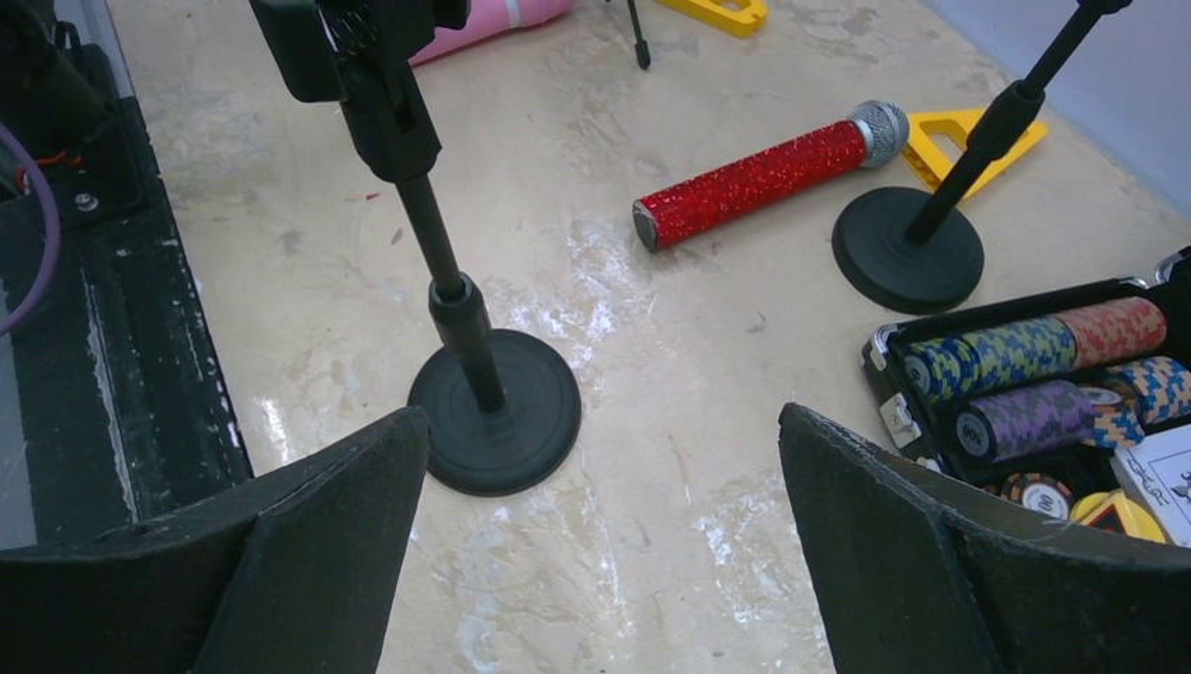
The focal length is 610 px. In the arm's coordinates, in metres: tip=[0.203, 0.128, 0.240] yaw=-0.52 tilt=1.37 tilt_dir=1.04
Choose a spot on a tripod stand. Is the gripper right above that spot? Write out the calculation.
Tripod stand: pixel (493, 389)
Spot straight below the gripper: (592, 604)
Gap right in the image ≈ -0.058 m
Gap up in the image ≈ 0.106 m
Image right, in the arm's axes = (cos(yaw), sin(yaw)) = (cos(-0.52), sin(-0.52)) = (0.868, -0.497)
Image up, in the arm's axes = (-sin(yaw), cos(yaw)) = (0.497, 0.868)
Move = gap right * image right + gap up * image up = -0.058 * (0.868, -0.497) + 0.106 * (0.497, 0.868) = (0.002, 0.121) m
Goal = tip + move = (0.203, 0.128) + (0.002, 0.121) = (0.205, 0.249) m
Length of the move = sqrt(0.002^2 + 0.121^2) = 0.121 m
Lined up (within 0.02 m)? 0.121 >= 0.02, so no
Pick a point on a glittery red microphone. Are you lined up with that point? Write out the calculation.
Glittery red microphone: pixel (693, 207)
Spot straight below the gripper: (592, 604)
Gap right in the image ≈ 0.069 m
Gap up in the image ≈ 0.255 m
Image right, in the arm's axes = (cos(yaw), sin(yaw)) = (cos(-0.52), sin(-0.52)) = (0.868, -0.497)
Image up, in the arm's axes = (-sin(yaw), cos(yaw)) = (0.497, 0.868)
Move = gap right * image right + gap up * image up = 0.069 * (0.868, -0.497) + 0.255 * (0.497, 0.868) = (0.187, 0.187) m
Goal = tip + move = (0.203, 0.128) + (0.187, 0.187) = (0.390, 0.315) m
Length of the move = sqrt(0.187^2 + 0.187^2) = 0.264 m
Lined up (within 0.02 m)? 0.264 >= 0.02, so no
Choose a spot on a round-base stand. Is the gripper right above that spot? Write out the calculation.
Round-base stand: pixel (912, 277)
Spot straight below the gripper: (592, 604)
Gap right in the image ≈ 0.227 m
Gap up in the image ≈ 0.213 m
Image right, in the arm's axes = (cos(yaw), sin(yaw)) = (cos(-0.52), sin(-0.52)) = (0.868, -0.497)
Image up, in the arm's axes = (-sin(yaw), cos(yaw)) = (0.497, 0.868)
Move = gap right * image right + gap up * image up = 0.227 * (0.868, -0.497) + 0.213 * (0.497, 0.868) = (0.303, 0.072) m
Goal = tip + move = (0.203, 0.128) + (0.303, 0.072) = (0.506, 0.200) m
Length of the move = sqrt(0.303^2 + 0.072^2) = 0.311 m
Lined up (within 0.02 m)? 0.311 >= 0.02, so no
